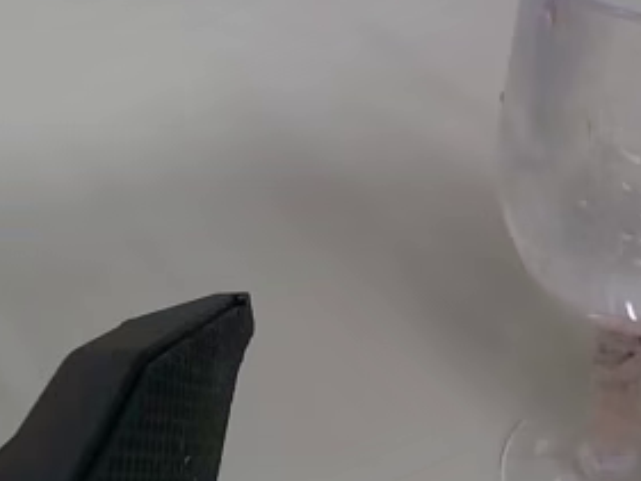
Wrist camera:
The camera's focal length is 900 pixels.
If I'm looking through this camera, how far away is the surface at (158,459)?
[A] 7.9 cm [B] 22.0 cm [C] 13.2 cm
A
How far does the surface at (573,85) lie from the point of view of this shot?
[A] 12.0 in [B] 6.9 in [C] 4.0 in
B
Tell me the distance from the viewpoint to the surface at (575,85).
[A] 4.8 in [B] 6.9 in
B
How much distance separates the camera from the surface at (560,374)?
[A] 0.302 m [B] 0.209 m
A
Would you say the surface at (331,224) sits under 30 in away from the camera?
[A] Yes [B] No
A
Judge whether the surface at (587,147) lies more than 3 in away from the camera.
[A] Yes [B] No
A
